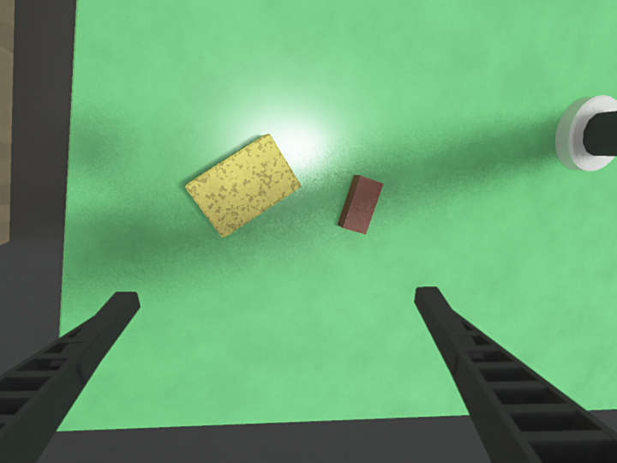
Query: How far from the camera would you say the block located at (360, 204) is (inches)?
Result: Approx. 14.2 in.
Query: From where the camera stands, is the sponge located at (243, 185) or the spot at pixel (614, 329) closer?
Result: The sponge located at (243, 185).
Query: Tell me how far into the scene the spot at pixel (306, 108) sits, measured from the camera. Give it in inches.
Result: Approx. 13.5 in.
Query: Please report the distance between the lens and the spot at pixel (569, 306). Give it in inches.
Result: Approx. 19.6 in.
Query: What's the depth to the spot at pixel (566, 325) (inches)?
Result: Approx. 19.9 in.
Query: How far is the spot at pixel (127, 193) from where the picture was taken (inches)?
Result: Approx. 12.5 in.
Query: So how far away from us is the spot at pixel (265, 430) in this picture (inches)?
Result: Approx. 47.5 in.
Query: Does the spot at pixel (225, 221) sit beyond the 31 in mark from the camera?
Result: No.
